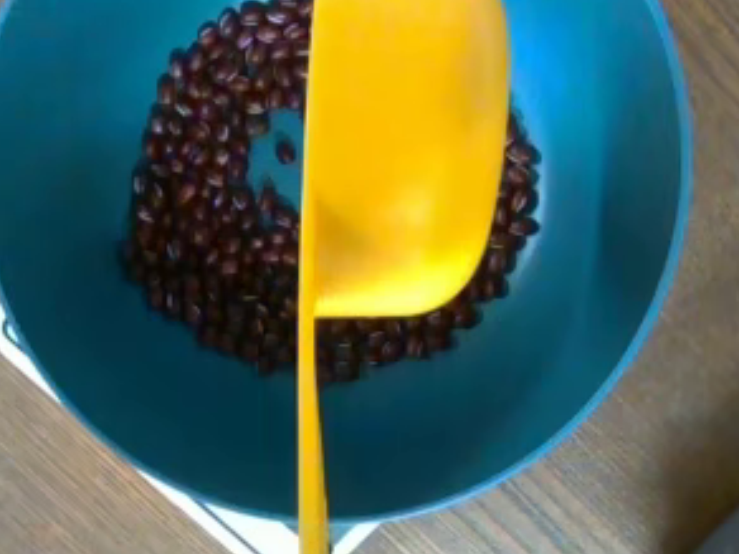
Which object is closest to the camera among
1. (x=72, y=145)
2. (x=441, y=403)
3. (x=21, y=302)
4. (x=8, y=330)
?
(x=21, y=302)

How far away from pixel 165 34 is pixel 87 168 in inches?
1.81

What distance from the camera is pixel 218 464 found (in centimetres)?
21.1

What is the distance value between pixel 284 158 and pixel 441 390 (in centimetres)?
8.6

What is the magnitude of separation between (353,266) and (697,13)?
0.211 meters

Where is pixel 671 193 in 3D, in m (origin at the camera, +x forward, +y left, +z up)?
(0.201, -0.072, 0.020)

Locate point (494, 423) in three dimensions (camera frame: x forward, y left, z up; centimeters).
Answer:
(23.0, -3.5, -4.1)

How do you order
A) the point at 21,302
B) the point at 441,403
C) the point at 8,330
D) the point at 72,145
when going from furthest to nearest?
the point at 8,330, the point at 441,403, the point at 72,145, the point at 21,302

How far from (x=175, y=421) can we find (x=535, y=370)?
103 millimetres

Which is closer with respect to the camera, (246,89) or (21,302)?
(21,302)

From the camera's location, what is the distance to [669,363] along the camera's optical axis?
293 mm

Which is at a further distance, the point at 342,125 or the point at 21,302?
the point at 21,302

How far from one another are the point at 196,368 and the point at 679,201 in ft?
0.454

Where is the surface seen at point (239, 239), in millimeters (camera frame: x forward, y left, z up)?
(254, 40, 11)

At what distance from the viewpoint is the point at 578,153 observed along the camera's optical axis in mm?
245

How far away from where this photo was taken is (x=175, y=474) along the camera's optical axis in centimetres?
20.1

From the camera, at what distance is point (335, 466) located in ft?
0.741

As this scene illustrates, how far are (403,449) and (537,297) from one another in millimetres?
62

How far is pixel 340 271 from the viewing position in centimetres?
12.5

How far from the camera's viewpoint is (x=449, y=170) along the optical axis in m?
0.124

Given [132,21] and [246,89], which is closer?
[132,21]

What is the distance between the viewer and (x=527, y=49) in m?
0.243

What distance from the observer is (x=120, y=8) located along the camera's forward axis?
0.222m
